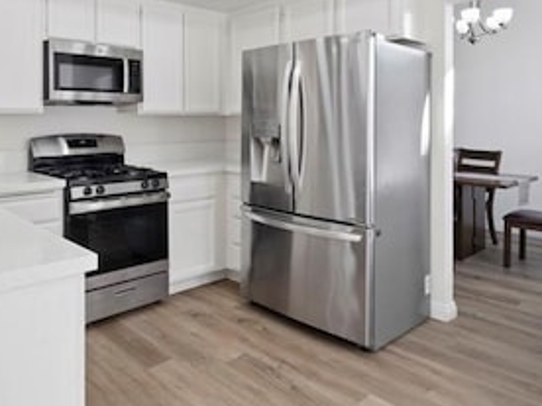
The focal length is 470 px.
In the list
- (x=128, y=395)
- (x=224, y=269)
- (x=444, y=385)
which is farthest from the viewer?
(x=224, y=269)

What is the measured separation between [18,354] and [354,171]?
2.17 meters

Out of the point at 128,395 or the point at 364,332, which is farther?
the point at 364,332

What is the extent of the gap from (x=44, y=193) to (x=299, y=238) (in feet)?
5.33

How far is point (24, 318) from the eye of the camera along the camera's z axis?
1.11 m

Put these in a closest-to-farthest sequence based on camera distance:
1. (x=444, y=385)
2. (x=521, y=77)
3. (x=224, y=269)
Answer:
(x=444, y=385) < (x=224, y=269) < (x=521, y=77)

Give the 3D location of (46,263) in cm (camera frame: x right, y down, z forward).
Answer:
(-56, 15, 111)

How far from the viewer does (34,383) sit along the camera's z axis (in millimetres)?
1151

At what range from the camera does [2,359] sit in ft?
3.56

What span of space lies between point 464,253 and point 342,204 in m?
2.59

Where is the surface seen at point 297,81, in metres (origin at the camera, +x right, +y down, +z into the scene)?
(0.14, -0.79, 3.03)

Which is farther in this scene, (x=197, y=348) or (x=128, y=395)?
(x=197, y=348)

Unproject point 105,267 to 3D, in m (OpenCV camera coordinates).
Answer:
(-1.09, 0.41, 3.00)

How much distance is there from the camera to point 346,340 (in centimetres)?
313

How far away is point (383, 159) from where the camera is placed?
117 inches

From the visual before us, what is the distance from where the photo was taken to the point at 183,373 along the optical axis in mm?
2595

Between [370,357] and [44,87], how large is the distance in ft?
8.42

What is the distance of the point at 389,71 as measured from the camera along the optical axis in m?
2.94

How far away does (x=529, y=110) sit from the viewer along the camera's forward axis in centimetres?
595

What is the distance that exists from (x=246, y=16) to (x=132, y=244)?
2.18m

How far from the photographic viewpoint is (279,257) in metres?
3.31

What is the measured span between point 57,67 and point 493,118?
512 cm

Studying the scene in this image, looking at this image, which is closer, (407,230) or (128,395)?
(128,395)
